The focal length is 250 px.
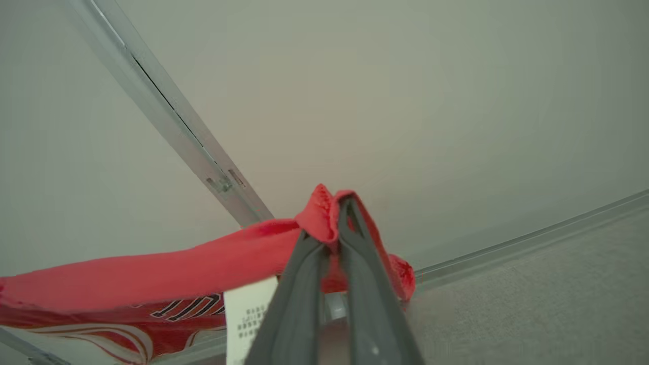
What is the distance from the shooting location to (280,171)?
0.467 m

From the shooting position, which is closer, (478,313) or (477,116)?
(478,313)

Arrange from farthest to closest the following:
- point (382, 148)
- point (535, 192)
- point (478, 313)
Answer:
point (535, 192)
point (382, 148)
point (478, 313)

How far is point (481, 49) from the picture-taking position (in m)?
0.371

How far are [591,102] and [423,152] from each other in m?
0.298

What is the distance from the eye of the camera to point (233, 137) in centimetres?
43.4

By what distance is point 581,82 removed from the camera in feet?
1.291

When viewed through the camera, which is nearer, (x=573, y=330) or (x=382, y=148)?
(x=573, y=330)

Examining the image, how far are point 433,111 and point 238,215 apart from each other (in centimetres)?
41.7

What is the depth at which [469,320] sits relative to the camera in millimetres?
227

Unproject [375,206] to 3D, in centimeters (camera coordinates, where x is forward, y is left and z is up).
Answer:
(50.7, -10.5, -5.0)

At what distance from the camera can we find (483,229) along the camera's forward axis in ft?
1.772

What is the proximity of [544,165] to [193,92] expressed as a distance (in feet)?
2.114

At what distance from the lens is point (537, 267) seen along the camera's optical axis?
241mm

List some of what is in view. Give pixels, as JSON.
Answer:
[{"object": "garment", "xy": [151, 276]}]

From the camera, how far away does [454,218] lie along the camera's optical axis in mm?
523

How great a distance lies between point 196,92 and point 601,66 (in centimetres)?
65.8

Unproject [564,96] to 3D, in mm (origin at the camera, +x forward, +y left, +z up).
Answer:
(404, -406, 144)
